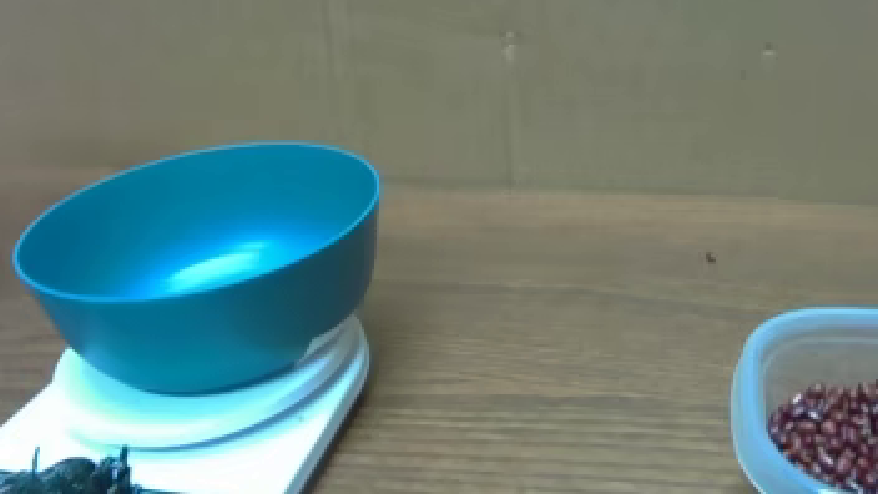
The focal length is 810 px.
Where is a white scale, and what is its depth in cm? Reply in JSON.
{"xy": [225, 447], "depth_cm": 35.0}
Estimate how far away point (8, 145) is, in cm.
75.9
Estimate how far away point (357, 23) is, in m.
0.632
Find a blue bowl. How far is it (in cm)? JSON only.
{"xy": [198, 260], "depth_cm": 45.1}
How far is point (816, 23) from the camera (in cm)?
55.4
